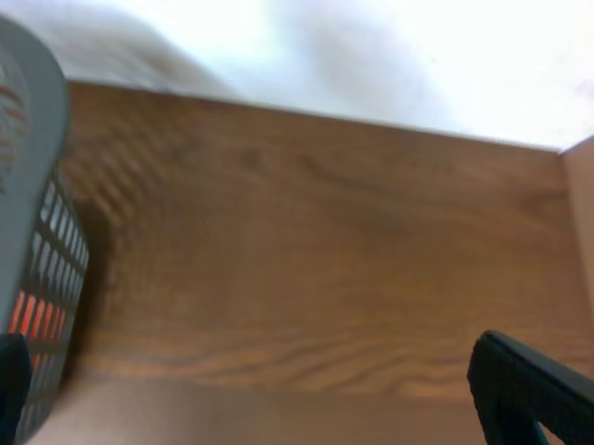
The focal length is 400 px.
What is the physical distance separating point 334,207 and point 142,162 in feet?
0.809

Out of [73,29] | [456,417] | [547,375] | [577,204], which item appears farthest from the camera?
[577,204]

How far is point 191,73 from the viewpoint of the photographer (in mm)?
484

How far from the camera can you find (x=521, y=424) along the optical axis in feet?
0.289

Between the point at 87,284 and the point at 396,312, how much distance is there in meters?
0.358

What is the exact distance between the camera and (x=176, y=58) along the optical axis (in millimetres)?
458

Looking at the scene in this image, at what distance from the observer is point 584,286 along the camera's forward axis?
1.851 feet

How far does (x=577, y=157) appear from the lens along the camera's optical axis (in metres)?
0.608

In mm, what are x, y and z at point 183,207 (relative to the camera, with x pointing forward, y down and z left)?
(473, -19, 137)

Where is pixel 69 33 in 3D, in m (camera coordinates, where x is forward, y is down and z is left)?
(0.421, -0.212, 0.254)

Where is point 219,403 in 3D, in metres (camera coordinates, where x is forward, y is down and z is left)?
(0.414, 0.190, 0.082)

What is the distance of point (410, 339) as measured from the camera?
0.486 metres

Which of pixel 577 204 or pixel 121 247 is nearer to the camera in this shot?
pixel 121 247

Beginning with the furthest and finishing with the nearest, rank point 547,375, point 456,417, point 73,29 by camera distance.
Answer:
1. point 456,417
2. point 73,29
3. point 547,375

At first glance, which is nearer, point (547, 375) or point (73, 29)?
point (547, 375)

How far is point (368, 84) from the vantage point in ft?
1.630

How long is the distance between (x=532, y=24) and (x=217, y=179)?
1.191 ft

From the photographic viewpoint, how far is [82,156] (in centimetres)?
46.4

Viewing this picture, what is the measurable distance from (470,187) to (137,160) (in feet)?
1.456

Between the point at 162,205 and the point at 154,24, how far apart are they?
20.0cm

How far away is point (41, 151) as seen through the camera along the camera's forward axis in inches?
7.14

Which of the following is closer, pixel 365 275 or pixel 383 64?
pixel 383 64

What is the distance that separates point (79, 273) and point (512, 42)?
489mm
